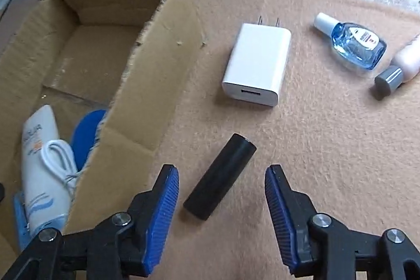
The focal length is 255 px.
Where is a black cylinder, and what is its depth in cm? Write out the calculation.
Pixel: (220, 182)
Opposite edges: (192, 215), (247, 139)
Size in the image = √((247 − 192)² + (215 − 139)²) = 94 px
Actual size ≈ 5.2 cm
Depth = focal length × actual size / size in the image = 255 × 5.2 / 94 = 14.1 cm
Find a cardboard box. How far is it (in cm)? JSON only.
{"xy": [154, 83], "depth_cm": 13.5}
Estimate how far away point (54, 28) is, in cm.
21.3
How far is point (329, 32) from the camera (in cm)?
16.6
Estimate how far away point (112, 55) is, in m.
0.202
